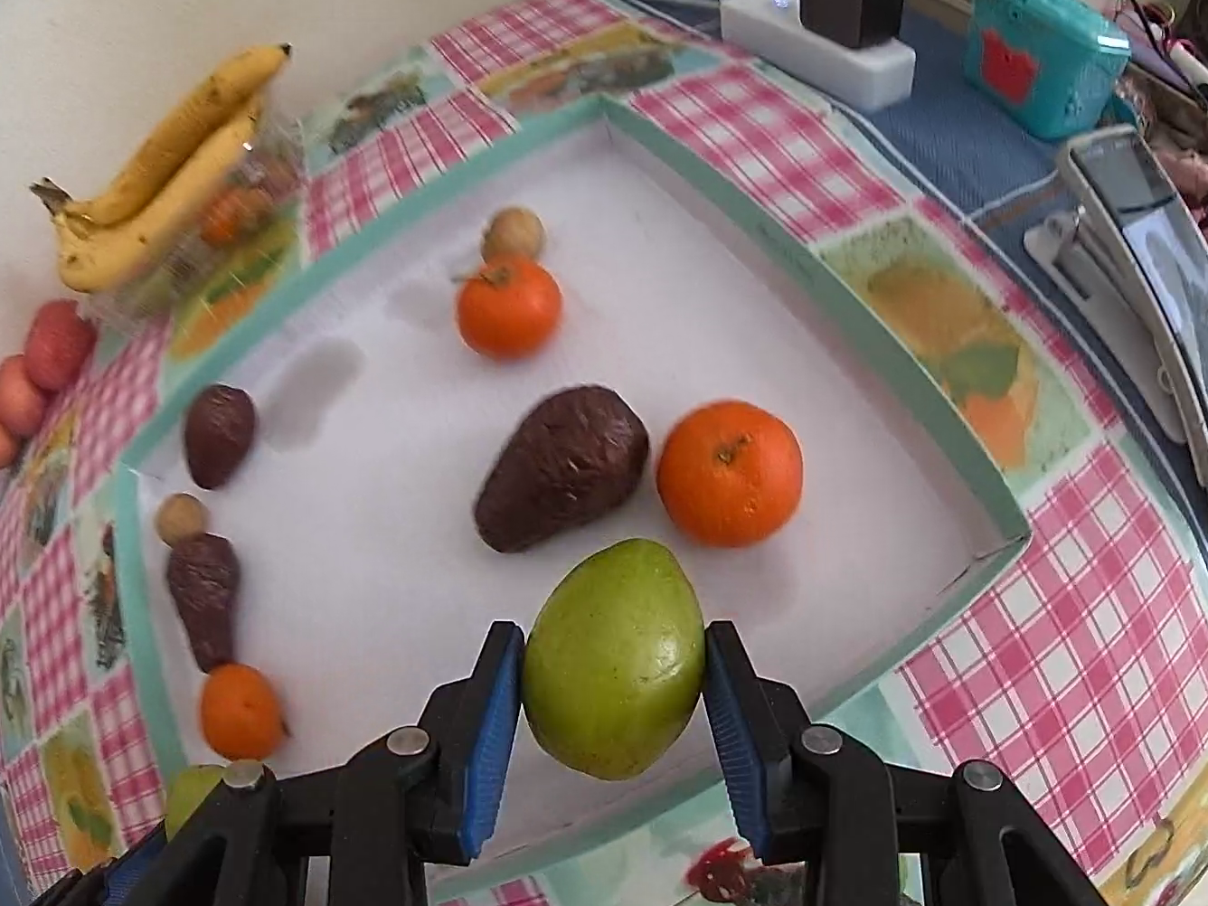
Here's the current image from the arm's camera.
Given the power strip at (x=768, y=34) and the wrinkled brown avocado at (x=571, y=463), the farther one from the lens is the power strip.
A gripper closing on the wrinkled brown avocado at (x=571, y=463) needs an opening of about 33 millimetres.
